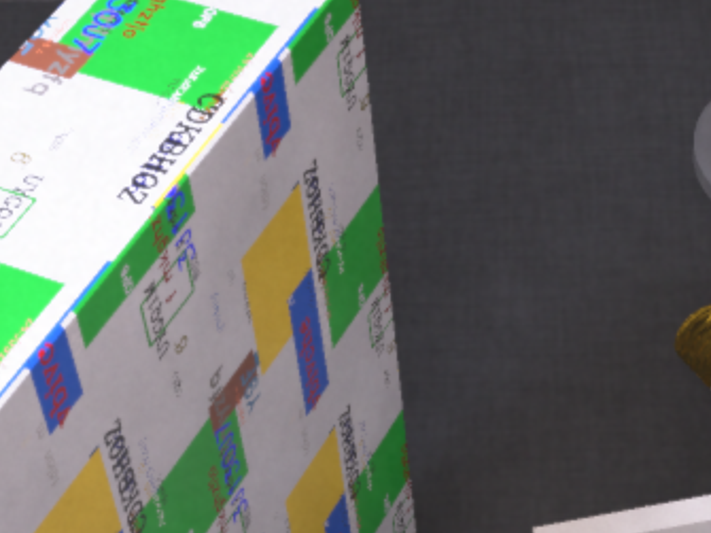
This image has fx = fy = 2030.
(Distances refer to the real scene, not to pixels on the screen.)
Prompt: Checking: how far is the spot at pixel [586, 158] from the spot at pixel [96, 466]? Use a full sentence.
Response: Measured in 3D, the distance from the spot at pixel [586, 158] to the spot at pixel [96, 466] is 466 millimeters.

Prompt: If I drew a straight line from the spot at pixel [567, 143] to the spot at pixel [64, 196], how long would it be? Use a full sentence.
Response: The spot at pixel [567, 143] and the spot at pixel [64, 196] sit about 467 millimeters from each other.

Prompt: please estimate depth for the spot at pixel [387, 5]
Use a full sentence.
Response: The camera is separated from the spot at pixel [387, 5] by 950 millimeters.

